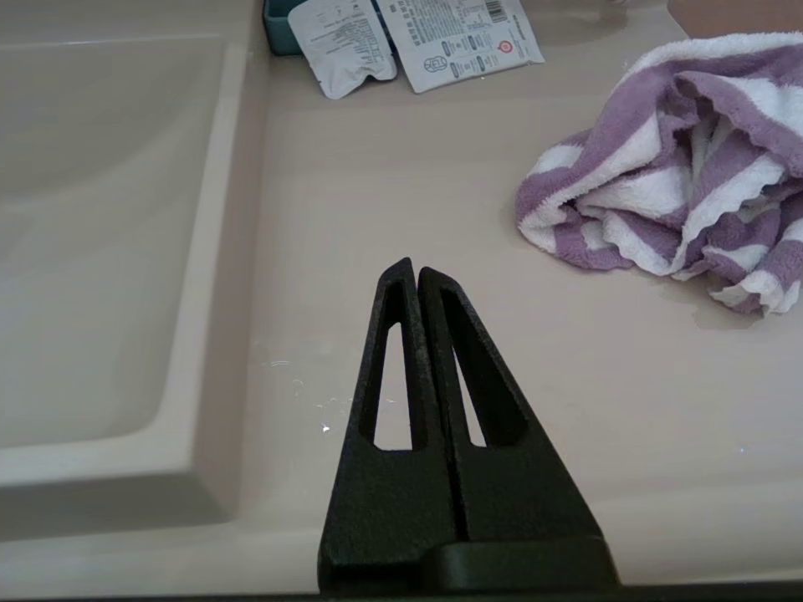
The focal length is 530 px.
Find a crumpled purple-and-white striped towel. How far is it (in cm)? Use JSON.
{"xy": [714, 160], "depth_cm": 27.9}
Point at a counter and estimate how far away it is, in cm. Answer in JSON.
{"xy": [430, 209], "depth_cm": 33.2}
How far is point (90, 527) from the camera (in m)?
0.224
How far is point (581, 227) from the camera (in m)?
0.309
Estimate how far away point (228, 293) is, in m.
0.257
